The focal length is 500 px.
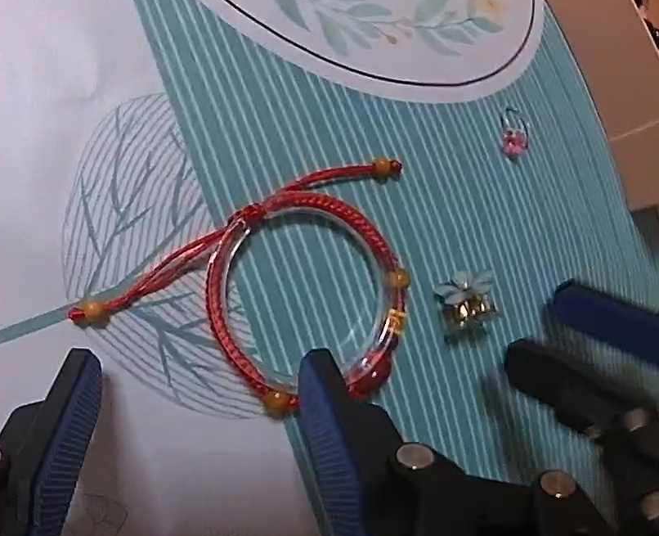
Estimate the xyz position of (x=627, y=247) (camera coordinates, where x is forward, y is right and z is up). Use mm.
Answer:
(222, 152, 6)

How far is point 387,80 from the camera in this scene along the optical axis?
0.170m

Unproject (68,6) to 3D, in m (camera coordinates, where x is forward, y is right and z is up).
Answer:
(0.127, -0.079, 0.083)

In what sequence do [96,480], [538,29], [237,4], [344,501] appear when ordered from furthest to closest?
[538,29], [237,4], [96,480], [344,501]

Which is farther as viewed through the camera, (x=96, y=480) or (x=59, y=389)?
(x=96, y=480)

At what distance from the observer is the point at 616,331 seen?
0.160 meters

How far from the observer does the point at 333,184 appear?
15.7cm

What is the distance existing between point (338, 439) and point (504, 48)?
7.10 inches

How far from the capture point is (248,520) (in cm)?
13.9

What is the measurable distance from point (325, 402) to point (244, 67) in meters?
0.104

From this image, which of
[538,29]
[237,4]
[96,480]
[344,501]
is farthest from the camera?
[538,29]

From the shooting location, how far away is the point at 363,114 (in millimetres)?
164

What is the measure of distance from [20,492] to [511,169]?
0.190 m

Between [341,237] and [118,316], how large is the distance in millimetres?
71

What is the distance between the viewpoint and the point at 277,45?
154 millimetres

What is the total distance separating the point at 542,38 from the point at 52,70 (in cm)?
21.4

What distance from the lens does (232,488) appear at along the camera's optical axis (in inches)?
5.42

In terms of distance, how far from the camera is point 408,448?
87 mm

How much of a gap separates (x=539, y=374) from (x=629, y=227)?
0.429ft

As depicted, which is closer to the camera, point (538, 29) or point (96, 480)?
point (96, 480)

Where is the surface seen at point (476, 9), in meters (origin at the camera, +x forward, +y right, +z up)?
(0.194, 0.070, 0.108)

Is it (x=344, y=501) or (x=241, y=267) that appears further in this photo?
(x=241, y=267)

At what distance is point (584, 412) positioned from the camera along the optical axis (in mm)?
128
